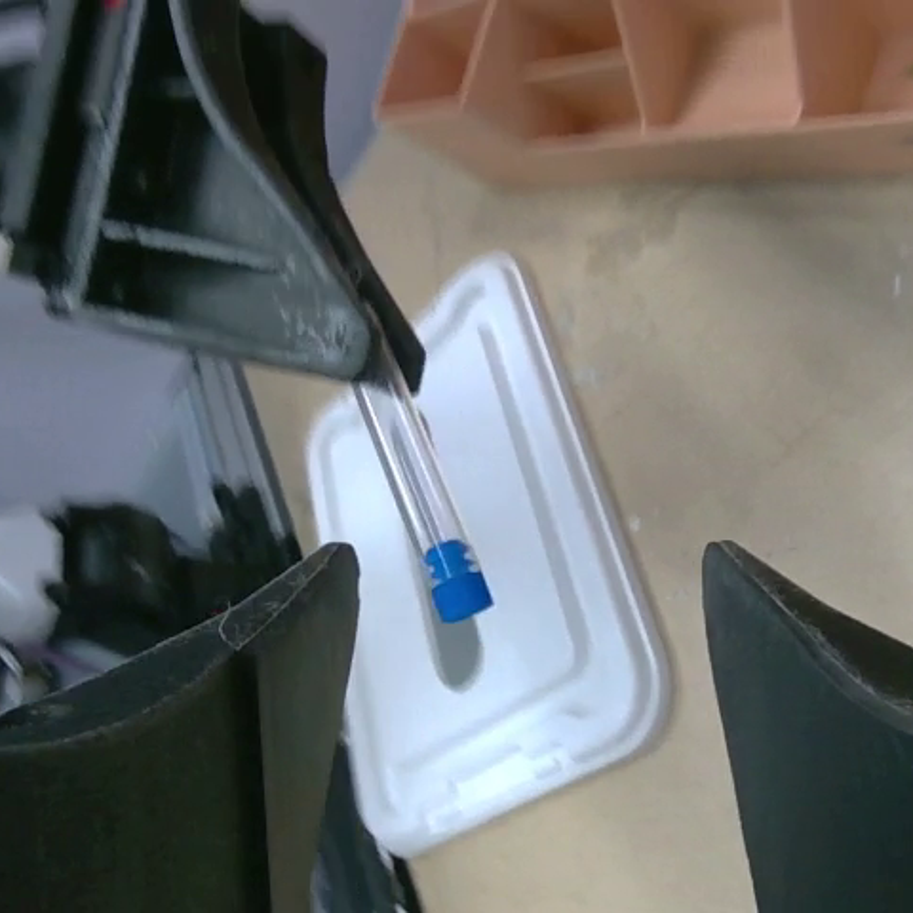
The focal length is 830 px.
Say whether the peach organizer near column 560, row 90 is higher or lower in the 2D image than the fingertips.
Higher.
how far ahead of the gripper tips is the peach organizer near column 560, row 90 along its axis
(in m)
Roughly 0.327 m.
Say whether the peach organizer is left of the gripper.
No.
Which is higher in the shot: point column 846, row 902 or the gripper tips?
The gripper tips.
